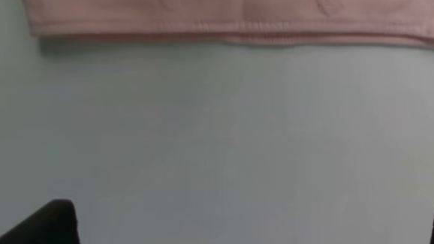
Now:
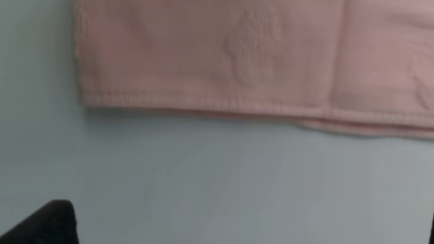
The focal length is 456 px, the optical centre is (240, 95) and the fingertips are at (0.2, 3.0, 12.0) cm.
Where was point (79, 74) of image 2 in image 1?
[27, 10]
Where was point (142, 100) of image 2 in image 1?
[82, 28]
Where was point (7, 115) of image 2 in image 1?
out of view
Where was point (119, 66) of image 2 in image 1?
[60, 0]
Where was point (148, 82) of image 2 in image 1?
[86, 12]
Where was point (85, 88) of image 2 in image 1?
[33, 20]
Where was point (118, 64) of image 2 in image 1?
out of view
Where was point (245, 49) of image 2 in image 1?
out of view
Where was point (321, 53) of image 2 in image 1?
out of view
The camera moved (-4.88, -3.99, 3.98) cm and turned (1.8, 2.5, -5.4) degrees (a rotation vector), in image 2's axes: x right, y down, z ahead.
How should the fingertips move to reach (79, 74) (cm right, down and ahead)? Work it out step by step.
Same point in image 1: (27, 10)
Lens distortion: small
Corrected for the turn = (27, 10) rotated by (-1.8, -2.5, 5.4) degrees = (12, 2)
Disparity in y = 2 - 74 = -72 px
Pixels from centre = 2 - 95 = -93 px
Depth = (focal length * move down - pixels from centre * move ahead) / disparity = (456 * (-3.99) - (-93) * 3.98) / (-72) = (-1819.44 - (-370.14)) / (-72) = -1449.3 / (-72) = 20.1 cm
Right of the camera = (x - centre x) * depth / focal length = (79 - 240) * 20.1 / 456 = -7.1 cm
Down from the camera = (y - centre y) * depth / focal length = (74 - 95) * 20.1 / 456 = -0.9 cm
Offset = (right, down, depth) - fingertips = (-7.1, -0.9, 20.1) - (0.2, 3.0, 12.0) = (-7.3, -3.9, 8.1) cm
Between the fingers? no
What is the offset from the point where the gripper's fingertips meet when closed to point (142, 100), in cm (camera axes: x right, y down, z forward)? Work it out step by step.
Same point in image 1: (82, 28)
Lens distortion: small
Corrected for the turn = (82, 28) rotated by (-1.8, -2.5, 5.4) degrees = (67, 26)
Disparity in x = 67 - 142 = -75 px
Pixels from centre = 67 - 240 = -173 px
Depth = (focal length * move right - pixels from centre * move ahead) / disparity = (456 * (-4.88) - (-173) * 3.98) / (-75) = (-2225.28 - (-688.54)) / (-75) = -1536.74 / (-75) = 20.5 cm
Right of the camera = (x - centre x) * depth / focal length = (142 - 240) * 20.5 / 456 = -4.4 cm
Down from the camera = (y - centre y) * depth / focal length = (100 - 95) * 20.5 / 456 = 0.2 cm
Offset = (right, down, depth) - fingertips = (-4.4, 0.2, 20.5) - (0.2, 3.0, 12.0) = (-4.6, -2.8, 8.5) cm
Between the fingers? no
